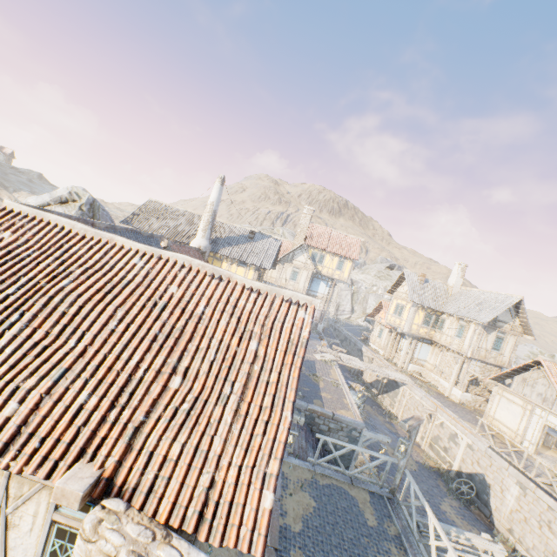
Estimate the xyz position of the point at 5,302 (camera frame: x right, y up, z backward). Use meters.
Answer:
(-5.05, -0.44, -5.15)

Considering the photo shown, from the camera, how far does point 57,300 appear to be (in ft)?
17.3

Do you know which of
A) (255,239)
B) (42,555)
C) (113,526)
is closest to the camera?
(113,526)

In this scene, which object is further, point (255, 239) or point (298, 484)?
point (255, 239)

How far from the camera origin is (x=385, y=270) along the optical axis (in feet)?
238

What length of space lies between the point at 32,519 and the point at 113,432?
1.36 meters

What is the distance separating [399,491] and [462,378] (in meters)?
12.8

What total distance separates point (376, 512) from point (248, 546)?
24.7 feet

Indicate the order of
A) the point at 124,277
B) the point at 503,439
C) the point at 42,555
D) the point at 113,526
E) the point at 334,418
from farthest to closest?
1. the point at 503,439
2. the point at 334,418
3. the point at 124,277
4. the point at 42,555
5. the point at 113,526

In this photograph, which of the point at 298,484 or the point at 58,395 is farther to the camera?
the point at 298,484

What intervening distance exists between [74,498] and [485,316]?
27.6 meters

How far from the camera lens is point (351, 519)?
27.2 feet

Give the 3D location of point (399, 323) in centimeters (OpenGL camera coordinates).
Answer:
(1237, -457, -2838)

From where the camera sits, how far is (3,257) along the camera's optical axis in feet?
18.8

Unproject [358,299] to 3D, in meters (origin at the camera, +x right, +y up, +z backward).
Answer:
(19.98, -5.35, -69.88)

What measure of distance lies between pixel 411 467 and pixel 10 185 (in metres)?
83.8

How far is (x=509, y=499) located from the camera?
48.1 feet

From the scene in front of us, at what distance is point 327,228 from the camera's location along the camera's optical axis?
36.3 meters

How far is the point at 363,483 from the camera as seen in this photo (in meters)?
9.97

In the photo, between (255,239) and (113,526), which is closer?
(113,526)

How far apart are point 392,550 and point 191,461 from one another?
749 centimetres

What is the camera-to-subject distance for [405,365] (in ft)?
92.9

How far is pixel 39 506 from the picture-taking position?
3.76m
